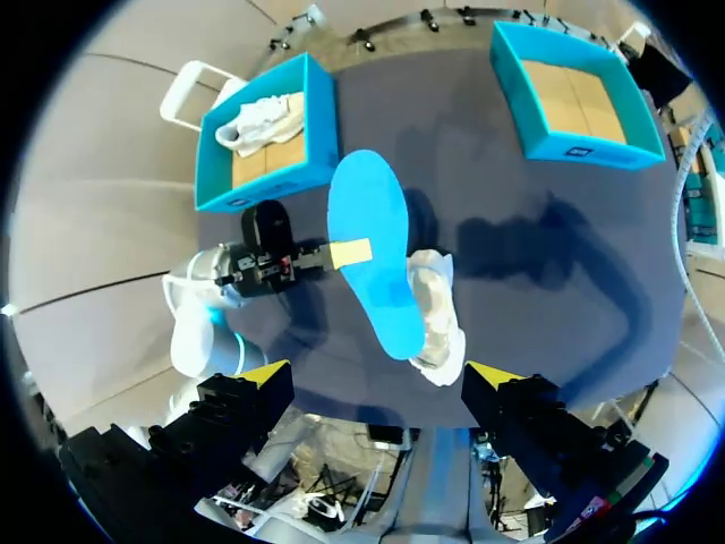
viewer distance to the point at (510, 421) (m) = 0.061
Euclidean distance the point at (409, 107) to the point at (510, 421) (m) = 0.564
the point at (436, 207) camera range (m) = 0.455
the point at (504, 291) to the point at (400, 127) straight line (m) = 0.414
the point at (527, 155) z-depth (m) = 0.368
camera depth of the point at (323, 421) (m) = 1.651
